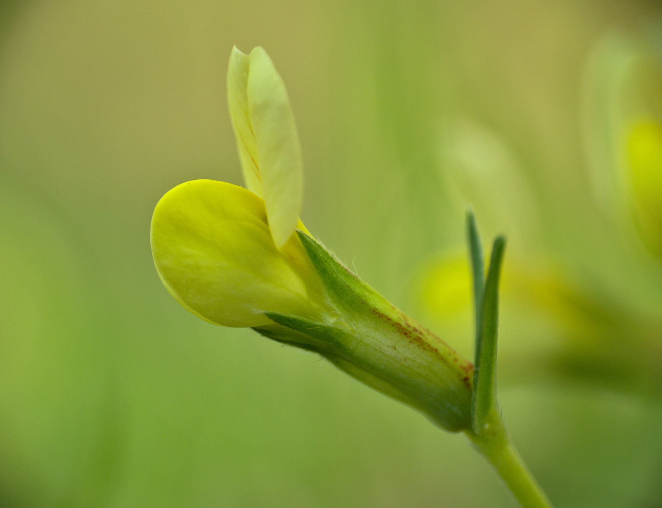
how far is it the narrow green leaflet at 487,343 to the standard petal of flower at 276,146
Answer in centimetres. Roughly is fine.
Best guess: 2 centimeters.
How far back from the lens is the yellow flower at 289,264? Answer in centimetres. Roughly is fine.
Approximately 5 centimeters.
For this image, determine the depth of the standard petal of flower at 276,146. Answer in centimetres. Roughly is fine.
Depth: 4 centimeters.
